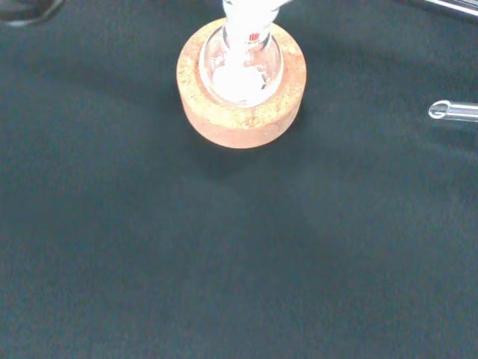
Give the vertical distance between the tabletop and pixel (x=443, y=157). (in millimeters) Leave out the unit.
0
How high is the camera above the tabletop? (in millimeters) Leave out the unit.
268
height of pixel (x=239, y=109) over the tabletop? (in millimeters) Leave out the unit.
28
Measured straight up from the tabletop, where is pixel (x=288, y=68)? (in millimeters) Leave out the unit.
27
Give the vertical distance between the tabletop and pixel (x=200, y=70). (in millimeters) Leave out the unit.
32
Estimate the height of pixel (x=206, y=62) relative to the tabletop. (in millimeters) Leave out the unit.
37
